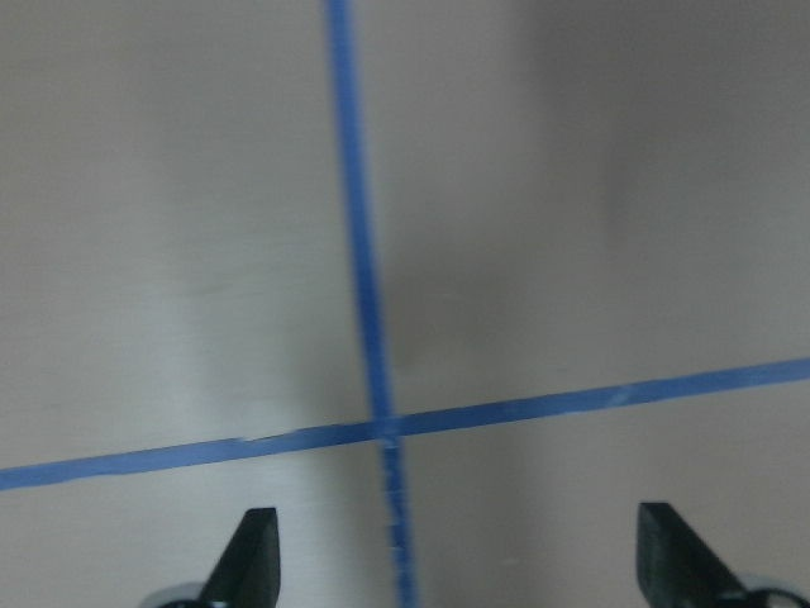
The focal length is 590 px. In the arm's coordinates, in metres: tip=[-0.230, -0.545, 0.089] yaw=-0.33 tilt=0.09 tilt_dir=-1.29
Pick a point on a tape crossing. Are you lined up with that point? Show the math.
Tape crossing: at (382, 427)
Spot straight below the gripper: (425, 398)
Offset right in the picture ≈ -0.019 m
Offset up in the picture ≈ -0.013 m
Picture right, in the arm's axes = (cos(yaw), sin(yaw)) = (cos(-0.33), sin(-0.33)) = (0.946, -0.324)
Picture up, in the arm's axes = (-sin(yaw), cos(yaw)) = (0.324, 0.946)
Move = offset right × picture right + offset up × picture up = -0.019 × (0.946, -0.324) + (-0.013) × (0.324, 0.946) = (-0.022, -0.006) m
Goal = tip + move = (-0.230, -0.545) + (-0.022, -0.006) = (-0.252, -0.551) m
Length of the move = √((-0.022)² + (-0.006)²) = 0.023 m
Lined up (within 0.02 m)? 0.023 ≥ 0.02, so no
